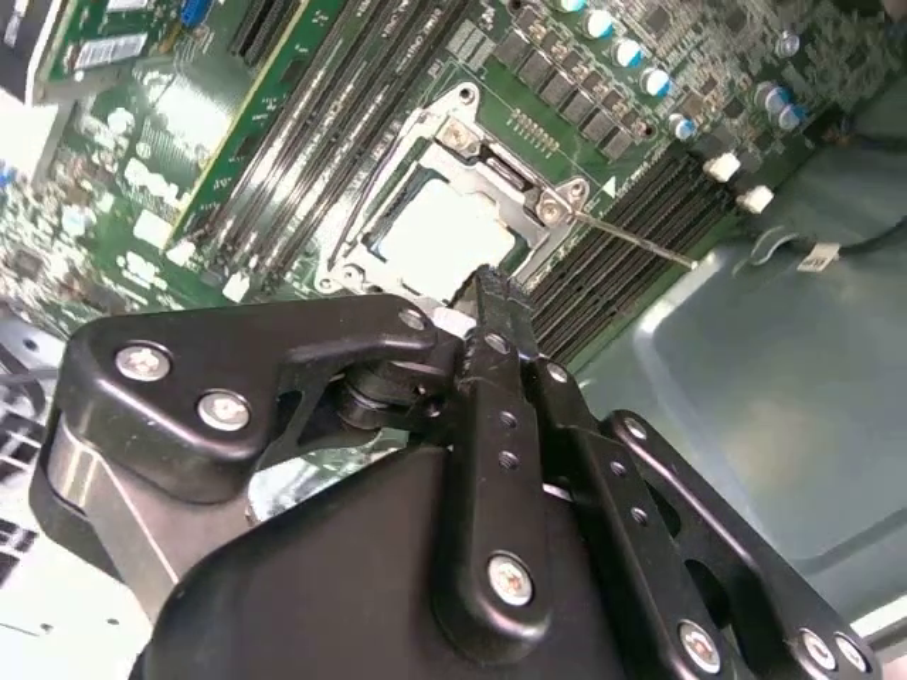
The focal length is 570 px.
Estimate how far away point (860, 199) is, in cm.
18.8
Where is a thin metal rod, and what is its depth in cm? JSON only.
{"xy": [584, 218], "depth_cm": 22.3}
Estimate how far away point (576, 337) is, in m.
0.254
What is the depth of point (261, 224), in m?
0.219
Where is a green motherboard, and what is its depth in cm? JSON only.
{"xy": [285, 149], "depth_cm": 20.4}
